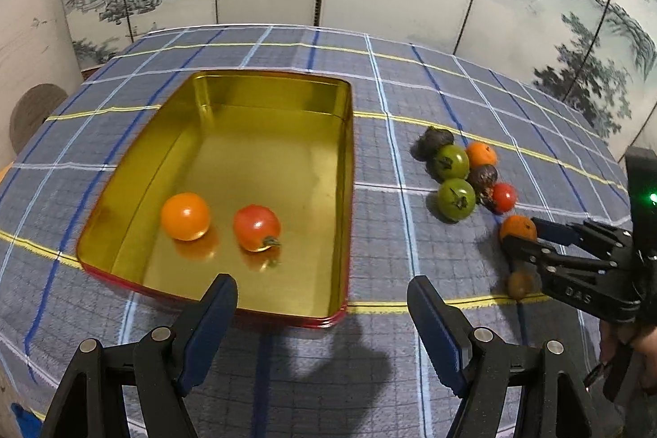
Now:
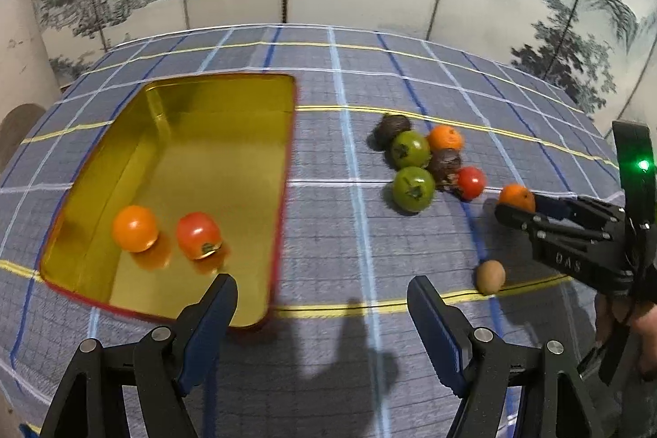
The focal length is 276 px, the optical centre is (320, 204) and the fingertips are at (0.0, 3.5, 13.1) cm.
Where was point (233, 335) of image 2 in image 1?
[288, 329]
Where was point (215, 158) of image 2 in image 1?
[264, 154]
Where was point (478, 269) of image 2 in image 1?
[509, 277]
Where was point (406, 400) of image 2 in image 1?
[446, 392]
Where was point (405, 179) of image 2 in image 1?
[451, 190]
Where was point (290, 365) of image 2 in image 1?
[344, 358]
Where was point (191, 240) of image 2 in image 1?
[252, 233]
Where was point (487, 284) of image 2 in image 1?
[516, 290]
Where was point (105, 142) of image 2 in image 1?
[153, 125]
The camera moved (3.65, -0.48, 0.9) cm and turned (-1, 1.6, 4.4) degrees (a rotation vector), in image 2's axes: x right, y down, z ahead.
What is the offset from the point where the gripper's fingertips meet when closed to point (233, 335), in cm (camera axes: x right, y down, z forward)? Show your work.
Same point in image 1: (288, 329)
Lens distortion: too large to triangulate
Estimated depth ≈ 15.6 cm
Right of the camera ≈ -5.6 cm
Down from the camera ≈ 8.4 cm
Offset = (right, down, depth) - fingertips = (-5.6, 8.4, 15.6) - (0.0, 3.5, 13.1) = (-5.6, 4.9, 2.5) cm
Is that point where the fingertips would close? no
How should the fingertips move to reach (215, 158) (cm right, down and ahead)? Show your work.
Same point in image 1: (264, 154)
Lens distortion: too large to triangulate
Estimated depth ≈ 24.4 cm
Right of the camera ≈ -9.9 cm
Down from the camera ≈ -4.3 cm
Offset = (right, down, depth) - fingertips = (-9.9, -4.3, 24.4) - (0.0, 3.5, 13.1) = (-9.9, -7.8, 11.3) cm
Is that point where the fingertips would close? no
